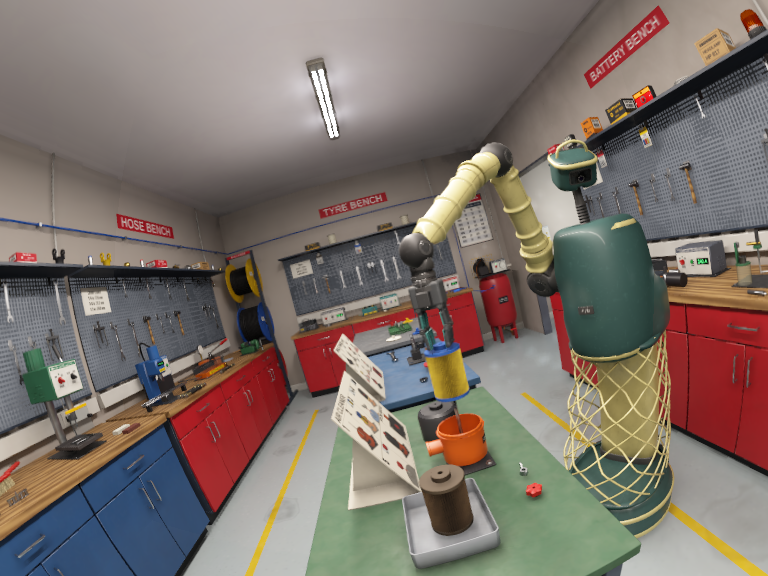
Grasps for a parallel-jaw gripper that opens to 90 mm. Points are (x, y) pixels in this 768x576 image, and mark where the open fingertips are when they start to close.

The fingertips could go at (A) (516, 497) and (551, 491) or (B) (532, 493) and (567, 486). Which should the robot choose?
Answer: A

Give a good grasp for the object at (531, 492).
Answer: [[522, 495], [546, 491]]

